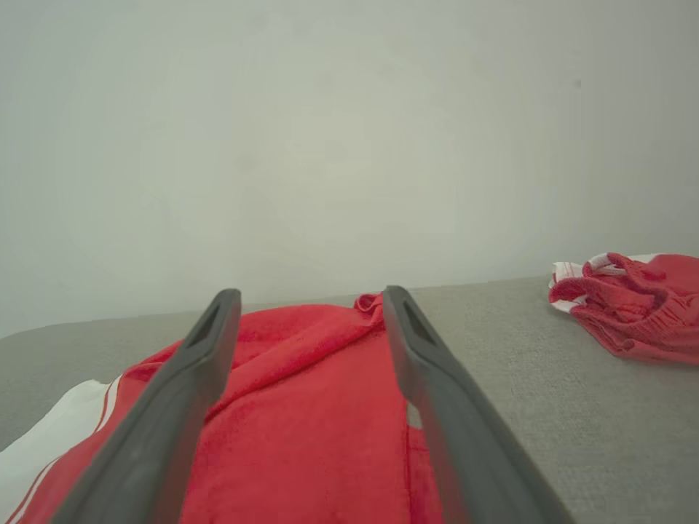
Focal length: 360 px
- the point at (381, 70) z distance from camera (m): 0.519
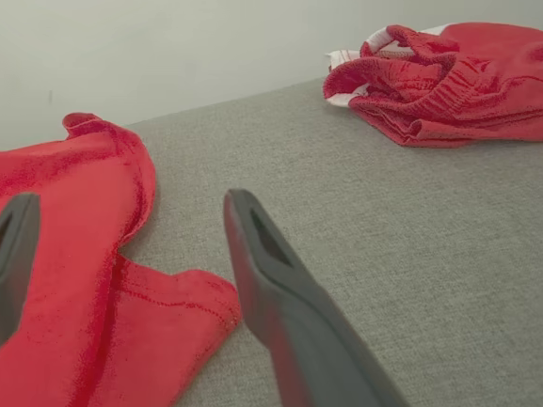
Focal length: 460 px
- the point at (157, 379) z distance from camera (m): 0.180
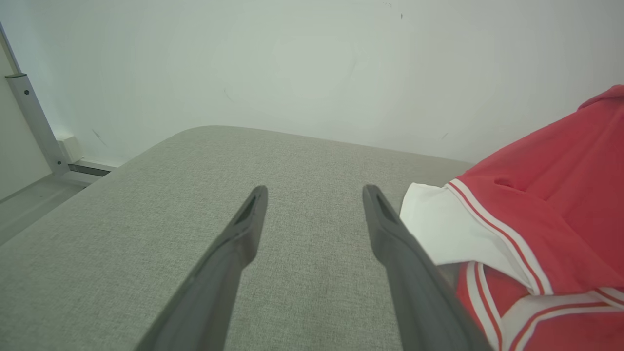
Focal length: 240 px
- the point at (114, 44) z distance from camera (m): 0.582
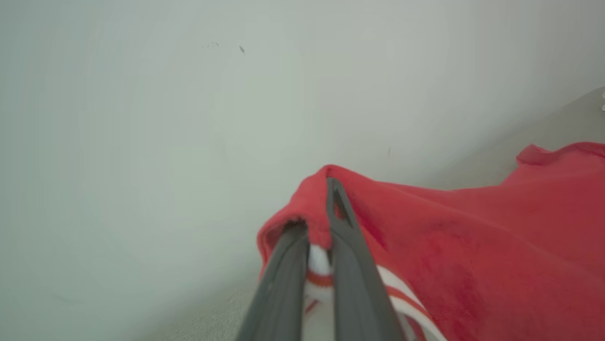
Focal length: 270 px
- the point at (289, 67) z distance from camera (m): 0.406
